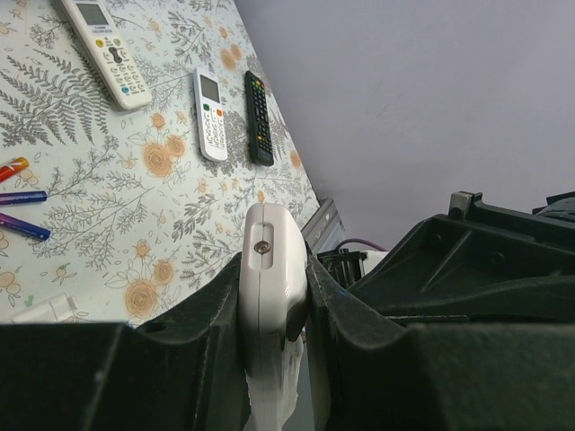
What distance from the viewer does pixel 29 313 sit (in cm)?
29.1

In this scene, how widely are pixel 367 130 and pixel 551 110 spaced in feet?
1.04

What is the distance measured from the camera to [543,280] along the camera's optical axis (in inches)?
5.44

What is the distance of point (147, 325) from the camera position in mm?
76

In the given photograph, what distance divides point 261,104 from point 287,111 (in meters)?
0.15

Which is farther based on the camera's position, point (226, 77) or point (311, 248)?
point (311, 248)

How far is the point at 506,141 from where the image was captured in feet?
2.13

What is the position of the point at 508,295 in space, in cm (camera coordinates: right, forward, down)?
(9.1, 13.9, 3.1)

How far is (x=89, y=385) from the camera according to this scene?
1.22 inches

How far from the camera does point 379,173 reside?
0.77m

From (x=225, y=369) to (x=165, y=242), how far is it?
37.1 cm

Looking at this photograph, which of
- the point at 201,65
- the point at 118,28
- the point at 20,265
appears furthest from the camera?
the point at 201,65

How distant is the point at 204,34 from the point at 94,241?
0.40 meters

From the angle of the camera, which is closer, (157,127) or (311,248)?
(157,127)

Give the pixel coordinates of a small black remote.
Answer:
[259,115]

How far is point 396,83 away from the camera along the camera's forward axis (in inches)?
26.64

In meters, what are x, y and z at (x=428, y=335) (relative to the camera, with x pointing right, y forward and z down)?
(0.014, 0.033, 0.011)

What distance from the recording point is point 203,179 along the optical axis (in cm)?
50.6
